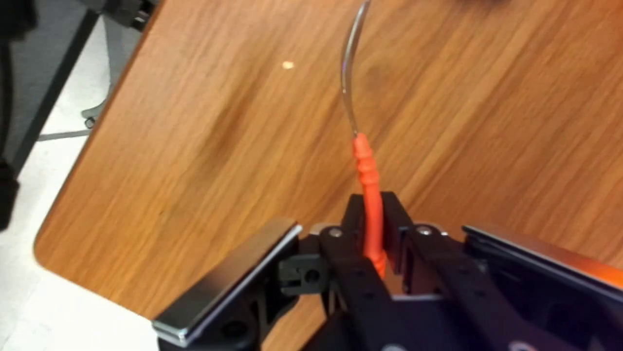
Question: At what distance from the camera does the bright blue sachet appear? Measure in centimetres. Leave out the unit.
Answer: no bright blue sachet in this image

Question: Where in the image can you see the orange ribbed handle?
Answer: (x=367, y=167)

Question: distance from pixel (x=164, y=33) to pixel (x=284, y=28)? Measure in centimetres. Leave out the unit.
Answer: 6.4

